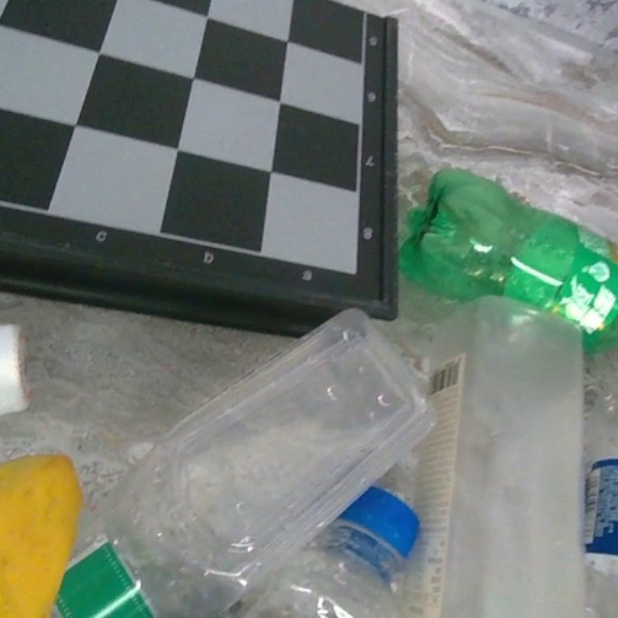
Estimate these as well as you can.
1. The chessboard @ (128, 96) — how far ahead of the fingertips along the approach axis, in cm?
17.6 cm.
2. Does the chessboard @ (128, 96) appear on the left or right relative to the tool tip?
Left.
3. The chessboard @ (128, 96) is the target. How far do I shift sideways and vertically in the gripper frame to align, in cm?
Left 9.7 cm, up 3.5 cm.
